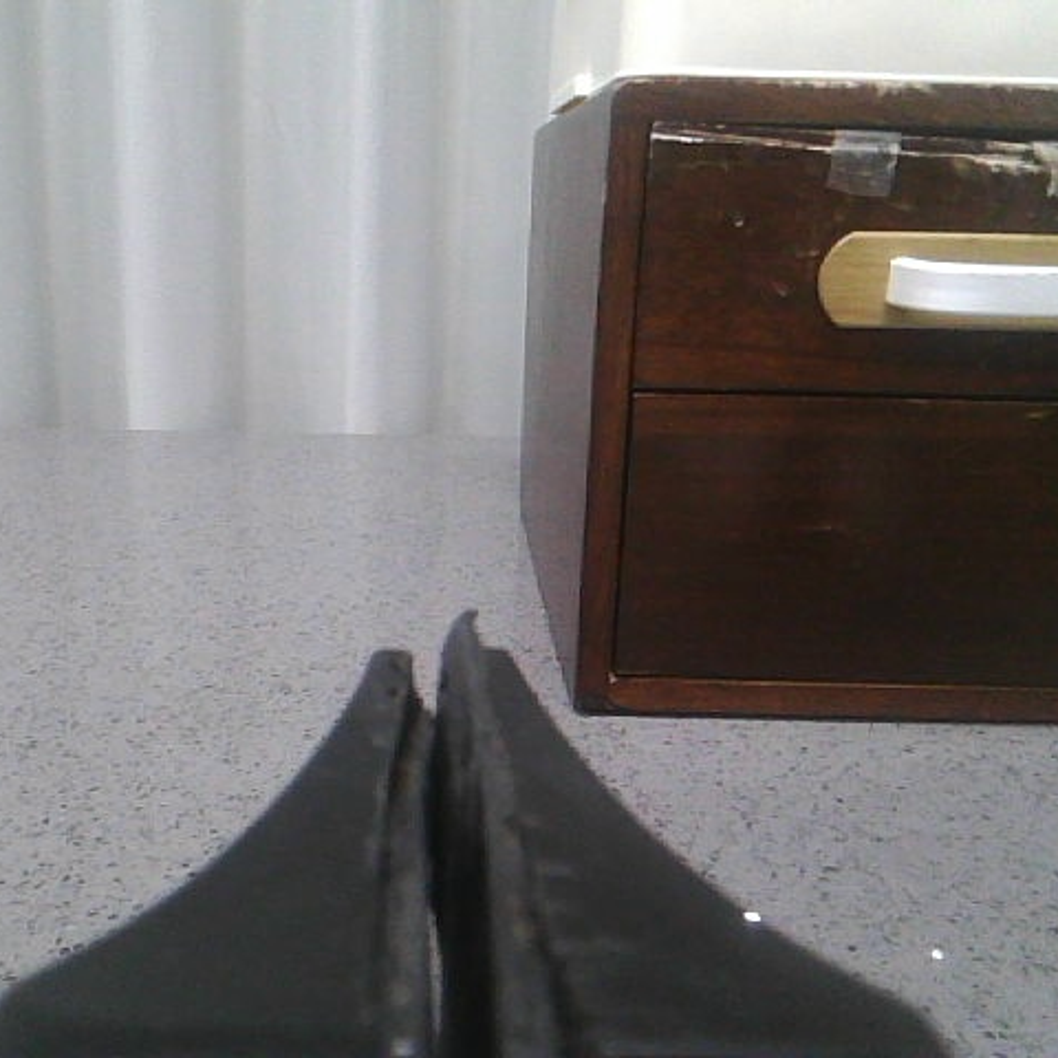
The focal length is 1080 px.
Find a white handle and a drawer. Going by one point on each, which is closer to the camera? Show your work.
White handle: at (1012, 292), depth ≈ 30.8 cm
Drawer: at (818, 538), depth ≈ 36.4 cm
Comparison: 30.8 < 36.4
Closer to the camera: white handle
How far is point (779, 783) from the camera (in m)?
0.34
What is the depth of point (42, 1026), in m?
0.05
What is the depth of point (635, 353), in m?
0.35
